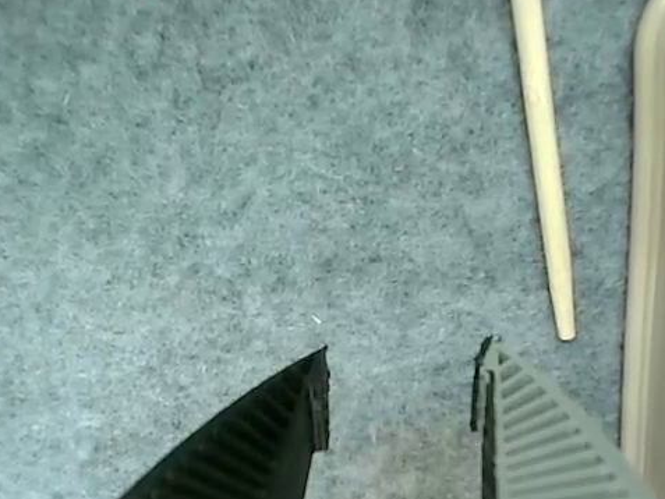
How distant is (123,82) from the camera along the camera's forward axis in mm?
137

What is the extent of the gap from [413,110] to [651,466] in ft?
0.332

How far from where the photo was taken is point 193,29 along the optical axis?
0.435ft

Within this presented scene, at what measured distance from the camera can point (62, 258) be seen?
152 millimetres

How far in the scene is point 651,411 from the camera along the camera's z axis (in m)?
0.145

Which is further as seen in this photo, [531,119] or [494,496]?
[531,119]

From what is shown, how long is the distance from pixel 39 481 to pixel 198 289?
0.252ft

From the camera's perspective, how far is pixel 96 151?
0.467ft

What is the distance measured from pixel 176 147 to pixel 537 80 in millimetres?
78

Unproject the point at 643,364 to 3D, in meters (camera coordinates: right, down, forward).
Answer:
(0.074, 0.027, 0.146)

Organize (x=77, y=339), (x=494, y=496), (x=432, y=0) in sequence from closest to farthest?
(x=494, y=496)
(x=432, y=0)
(x=77, y=339)

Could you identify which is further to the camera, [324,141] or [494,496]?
[324,141]

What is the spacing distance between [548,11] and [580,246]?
0.051 m

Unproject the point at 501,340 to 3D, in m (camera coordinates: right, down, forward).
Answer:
(0.041, 0.022, 0.152)

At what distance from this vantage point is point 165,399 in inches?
6.45

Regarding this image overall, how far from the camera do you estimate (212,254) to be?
0.487 ft

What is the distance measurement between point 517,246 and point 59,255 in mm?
107

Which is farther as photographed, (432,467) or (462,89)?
(432,467)

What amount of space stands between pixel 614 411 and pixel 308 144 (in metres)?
0.103

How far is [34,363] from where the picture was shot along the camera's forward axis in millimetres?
162

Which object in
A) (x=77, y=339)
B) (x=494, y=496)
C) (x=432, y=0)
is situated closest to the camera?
(x=494, y=496)

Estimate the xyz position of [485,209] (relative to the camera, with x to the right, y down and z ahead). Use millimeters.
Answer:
(35, -9, 142)

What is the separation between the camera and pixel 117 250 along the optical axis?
0.150 m
